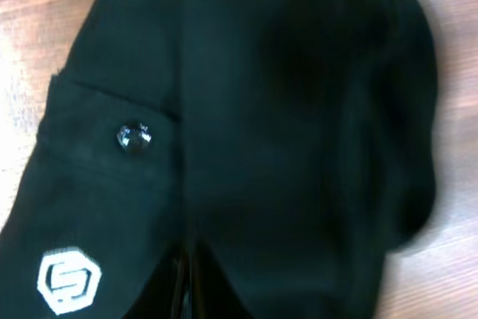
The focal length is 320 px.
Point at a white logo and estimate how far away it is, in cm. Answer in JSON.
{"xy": [67, 287], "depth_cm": 16.9}
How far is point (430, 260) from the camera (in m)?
0.229
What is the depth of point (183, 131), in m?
0.165
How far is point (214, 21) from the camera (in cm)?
15.3
